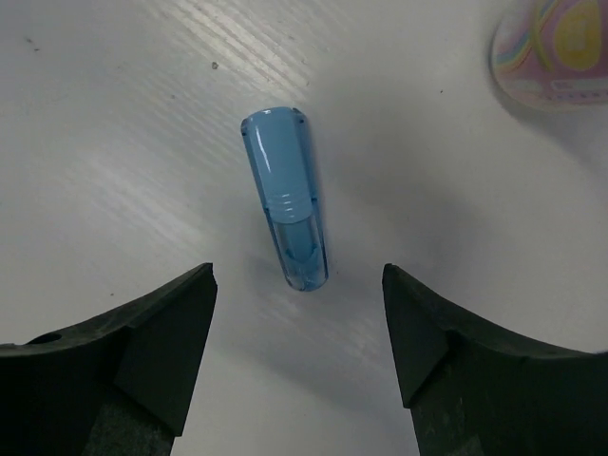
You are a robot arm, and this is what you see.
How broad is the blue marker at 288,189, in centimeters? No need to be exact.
3 centimeters

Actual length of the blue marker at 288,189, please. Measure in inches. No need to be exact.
3 inches

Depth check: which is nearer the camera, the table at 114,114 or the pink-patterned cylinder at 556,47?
the pink-patterned cylinder

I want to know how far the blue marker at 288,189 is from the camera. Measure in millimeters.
160 millimeters

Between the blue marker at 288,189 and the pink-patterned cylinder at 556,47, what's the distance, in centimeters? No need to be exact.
10 centimeters

